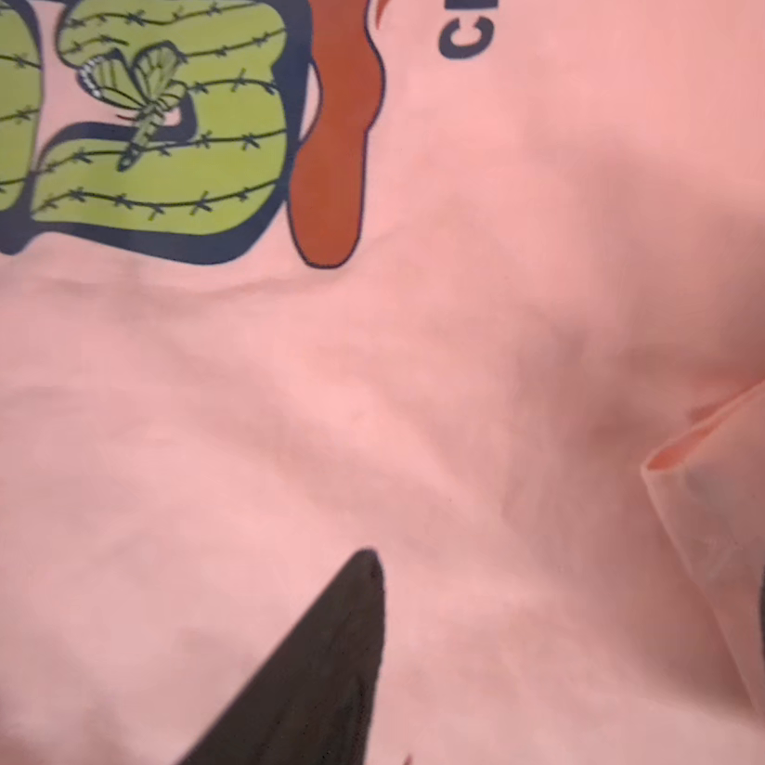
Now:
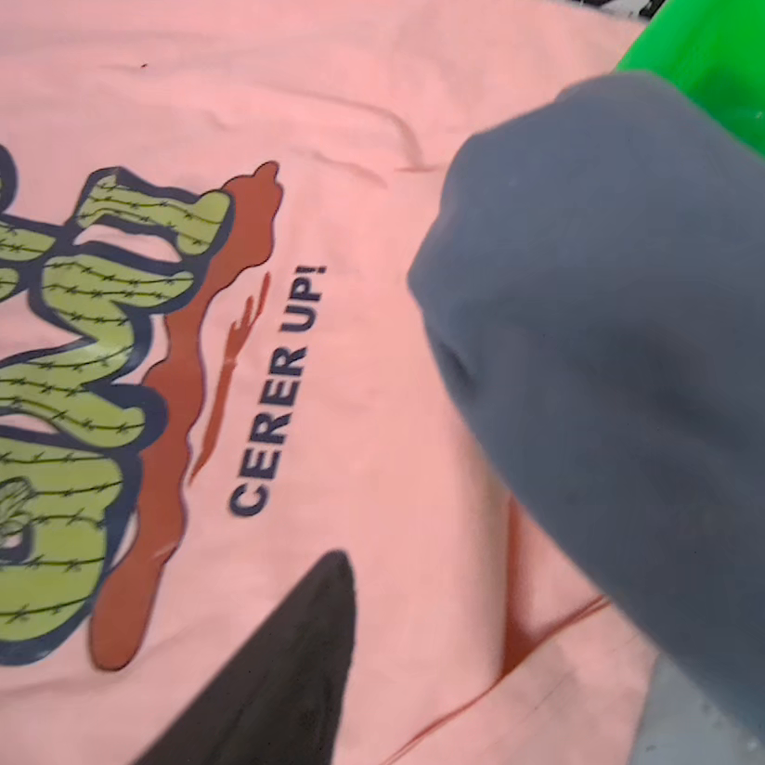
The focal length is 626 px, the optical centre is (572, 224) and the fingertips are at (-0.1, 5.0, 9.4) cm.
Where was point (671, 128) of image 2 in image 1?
out of view
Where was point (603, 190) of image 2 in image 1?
out of view
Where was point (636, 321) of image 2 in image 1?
out of view
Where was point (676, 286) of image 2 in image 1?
out of view
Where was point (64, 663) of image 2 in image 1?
[268, 260]
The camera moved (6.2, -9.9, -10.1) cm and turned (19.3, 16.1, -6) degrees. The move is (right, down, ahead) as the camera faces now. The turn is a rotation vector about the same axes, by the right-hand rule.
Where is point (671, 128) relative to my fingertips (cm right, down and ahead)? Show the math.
In image 1: out of view, so can't triangulate
Estimated depth ≈ 19.5 cm
Right of the camera ≈ 3.1 cm
Down from the camera ≈ -2.8 cm
From the fingertips = (right, down, depth) − fingertips = (3.1, -2.8, 19.5) − (-0.1, 5.0, 9.4) = (3.2, -7.8, 10.1) cm
Would closing now pinch that exact spot? no
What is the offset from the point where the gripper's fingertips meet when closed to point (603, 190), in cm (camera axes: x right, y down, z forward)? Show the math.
In image 1: out of view, so can't triangulate
Estimated depth ≈ 18.7 cm
Right of the camera = (x − centre x) × depth ÷ focal length = (603 − 572) × 18.7 ÷ 626 = 0.9 cm
Down from the camera = (y − centre y) × depth ÷ focal length = (190 − 224) × 18.7 ÷ 626 = -1.0 cm
From the fingertips = (right, down, depth) − fingertips = (0.9, -1.0, 18.7) − (-0.1, 5.0, 9.4) = (1.0, -6.0, 9.3) cm
Would closing now pinch that exact spot? no
